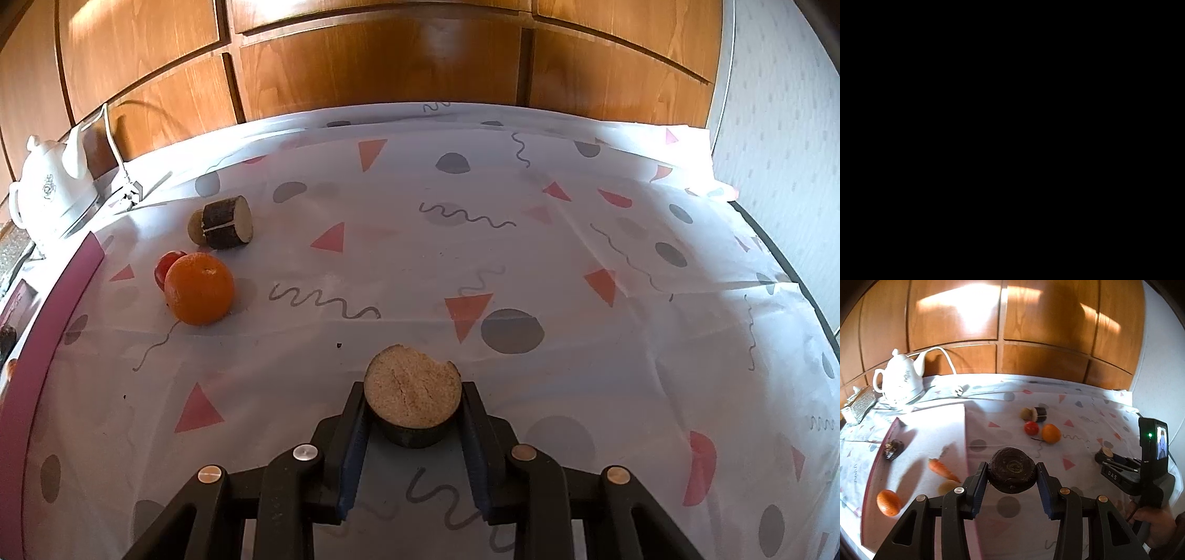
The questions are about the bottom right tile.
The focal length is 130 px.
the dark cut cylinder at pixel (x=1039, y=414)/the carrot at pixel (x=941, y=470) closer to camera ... the carrot
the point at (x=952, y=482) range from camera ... 14.8 cm
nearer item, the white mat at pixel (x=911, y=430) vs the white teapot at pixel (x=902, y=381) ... the white mat
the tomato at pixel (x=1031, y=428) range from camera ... 26.1 cm
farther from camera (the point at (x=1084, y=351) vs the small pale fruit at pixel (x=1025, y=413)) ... the point at (x=1084, y=351)
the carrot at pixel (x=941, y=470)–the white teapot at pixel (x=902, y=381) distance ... 32.4 cm
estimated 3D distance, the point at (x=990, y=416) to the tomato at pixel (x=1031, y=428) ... 10.3 cm
